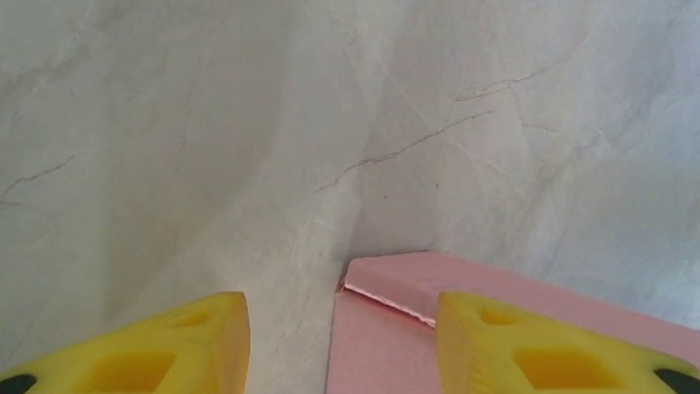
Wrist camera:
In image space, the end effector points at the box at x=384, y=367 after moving down.
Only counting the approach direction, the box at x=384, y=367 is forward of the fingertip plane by 0.011 m.
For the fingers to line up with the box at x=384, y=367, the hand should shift 0.010 m right.
